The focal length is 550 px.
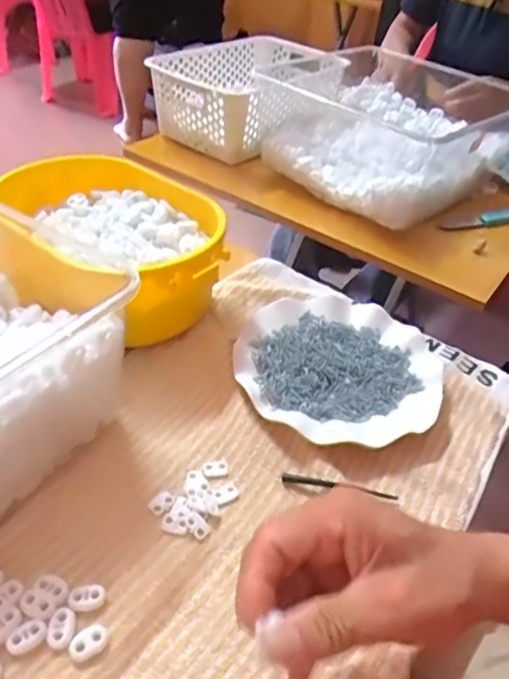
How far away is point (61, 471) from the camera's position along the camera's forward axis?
1.342 ft

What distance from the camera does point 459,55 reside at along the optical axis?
1.293 metres

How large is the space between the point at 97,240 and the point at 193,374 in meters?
0.160

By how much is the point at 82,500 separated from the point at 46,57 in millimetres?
2606

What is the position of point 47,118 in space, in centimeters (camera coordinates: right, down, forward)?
(-88.8, -94.8, 233.4)

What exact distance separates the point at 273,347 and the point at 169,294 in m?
0.113

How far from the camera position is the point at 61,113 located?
233.7cm

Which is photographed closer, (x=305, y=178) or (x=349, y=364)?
(x=349, y=364)

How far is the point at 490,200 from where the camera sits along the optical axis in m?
0.821

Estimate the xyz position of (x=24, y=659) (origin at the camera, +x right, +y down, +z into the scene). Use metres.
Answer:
(-0.132, 0.183, 0.312)

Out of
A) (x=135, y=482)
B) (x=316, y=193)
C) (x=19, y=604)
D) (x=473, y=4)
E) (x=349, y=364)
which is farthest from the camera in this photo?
(x=473, y=4)

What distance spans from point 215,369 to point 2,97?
7.440 ft

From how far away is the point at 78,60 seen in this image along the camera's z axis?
2.478m

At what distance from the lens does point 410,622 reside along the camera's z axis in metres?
0.240

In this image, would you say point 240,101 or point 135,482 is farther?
point 240,101

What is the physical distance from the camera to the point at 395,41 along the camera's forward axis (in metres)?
1.266

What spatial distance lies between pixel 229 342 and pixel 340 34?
7.559 ft

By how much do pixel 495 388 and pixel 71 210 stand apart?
0.456m

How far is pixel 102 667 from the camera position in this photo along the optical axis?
1.031ft

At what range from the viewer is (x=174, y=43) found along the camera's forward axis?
82.85 inches

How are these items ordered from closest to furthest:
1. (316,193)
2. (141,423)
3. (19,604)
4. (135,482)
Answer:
1. (19,604)
2. (135,482)
3. (141,423)
4. (316,193)

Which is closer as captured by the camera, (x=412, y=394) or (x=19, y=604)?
(x=19, y=604)

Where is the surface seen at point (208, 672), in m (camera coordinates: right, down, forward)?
(-0.027, 0.194, 0.318)
